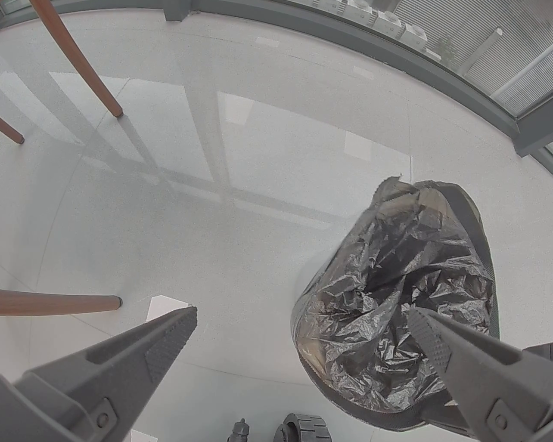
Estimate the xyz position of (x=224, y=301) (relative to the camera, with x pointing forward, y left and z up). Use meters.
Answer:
(0.391, 0.095, -0.145)

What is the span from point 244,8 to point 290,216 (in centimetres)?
67.0

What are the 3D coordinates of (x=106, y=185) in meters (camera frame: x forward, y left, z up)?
(0.407, 0.358, 0.068)

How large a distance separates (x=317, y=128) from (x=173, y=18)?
602 millimetres

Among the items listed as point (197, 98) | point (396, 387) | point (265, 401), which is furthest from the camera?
point (197, 98)

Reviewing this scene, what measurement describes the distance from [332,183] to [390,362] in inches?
14.19

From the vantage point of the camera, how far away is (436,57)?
1.788 ft

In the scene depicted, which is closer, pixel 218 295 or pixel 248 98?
pixel 218 295

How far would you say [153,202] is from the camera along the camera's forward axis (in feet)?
1.35

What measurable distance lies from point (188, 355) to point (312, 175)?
0.43 metres

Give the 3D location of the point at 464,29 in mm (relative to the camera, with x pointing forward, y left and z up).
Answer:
(415, -595, 615)

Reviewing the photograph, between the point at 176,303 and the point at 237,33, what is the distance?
721 mm

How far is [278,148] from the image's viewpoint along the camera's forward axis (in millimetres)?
470

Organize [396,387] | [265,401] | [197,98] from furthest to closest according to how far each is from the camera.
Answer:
1. [197,98]
2. [265,401]
3. [396,387]

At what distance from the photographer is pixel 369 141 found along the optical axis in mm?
504

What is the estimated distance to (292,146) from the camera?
0.47 meters

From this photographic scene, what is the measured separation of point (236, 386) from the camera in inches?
14.11

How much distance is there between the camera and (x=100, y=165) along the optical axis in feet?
1.35

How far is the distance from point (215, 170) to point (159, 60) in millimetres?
389

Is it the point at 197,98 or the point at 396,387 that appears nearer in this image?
the point at 396,387

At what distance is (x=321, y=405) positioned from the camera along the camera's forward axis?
1.193ft

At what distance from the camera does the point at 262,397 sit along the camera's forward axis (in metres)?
0.36
